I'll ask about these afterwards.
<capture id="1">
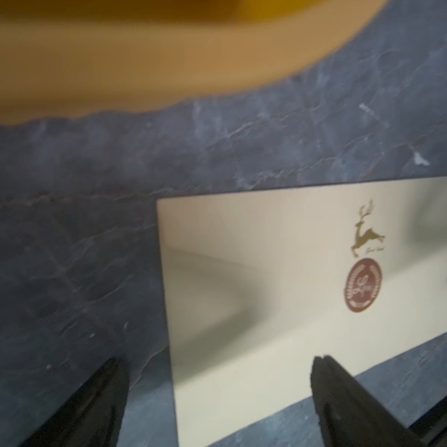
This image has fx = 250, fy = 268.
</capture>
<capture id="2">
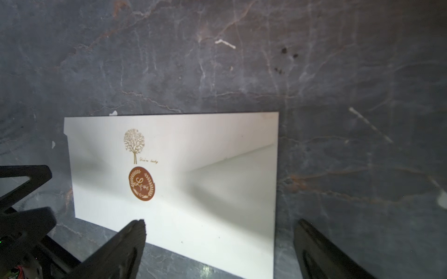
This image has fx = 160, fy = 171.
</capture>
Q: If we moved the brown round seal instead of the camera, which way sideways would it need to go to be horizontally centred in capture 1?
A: left
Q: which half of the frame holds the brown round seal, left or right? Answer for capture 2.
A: left
